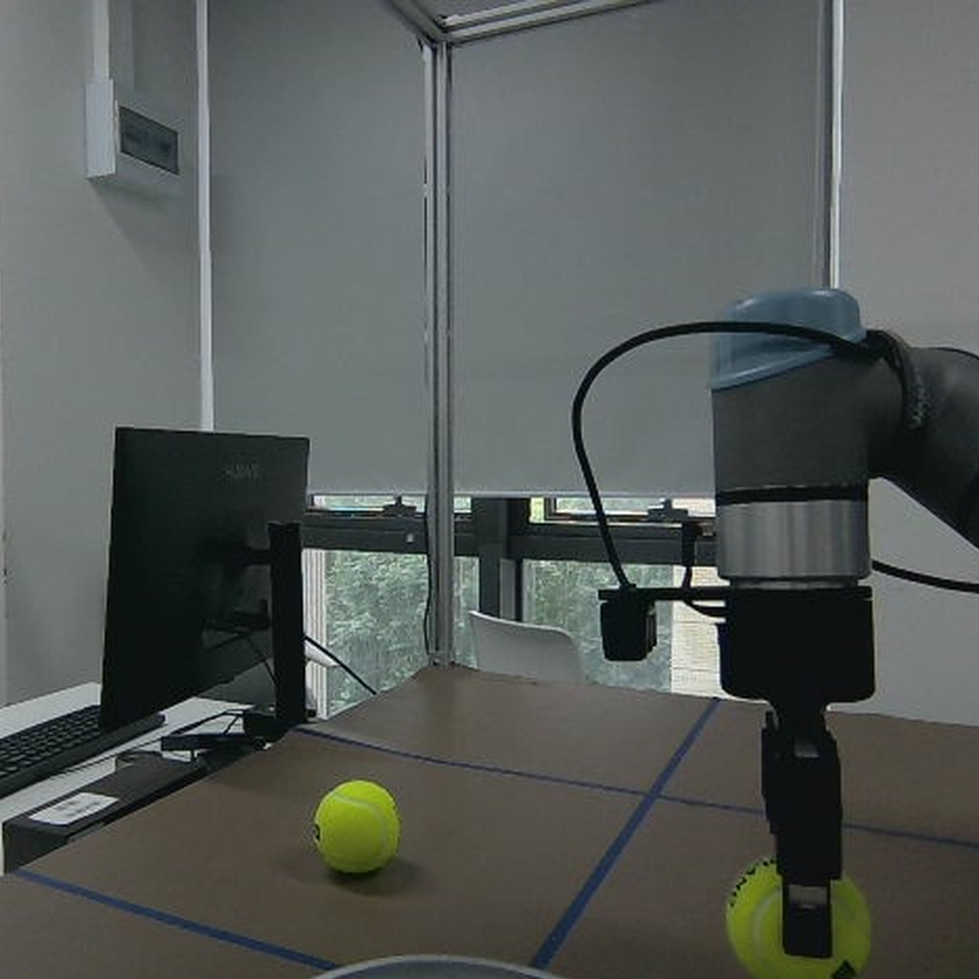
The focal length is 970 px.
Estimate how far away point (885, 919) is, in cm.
66.0
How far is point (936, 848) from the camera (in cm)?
77.5
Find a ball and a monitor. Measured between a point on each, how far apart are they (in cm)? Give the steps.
Ball: pixel (356, 825), depth ≈ 71.6 cm
Monitor: pixel (203, 595), depth ≈ 114.5 cm
Gap across the image ≈ 22.6 cm
Depth gap = 114.5 − 71.6 = 42.9 cm
Straight-line distance = √(gap across the image² + depth gap²) = √(22.6² + 42.9²) = 48.5 cm
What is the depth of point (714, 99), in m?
2.27
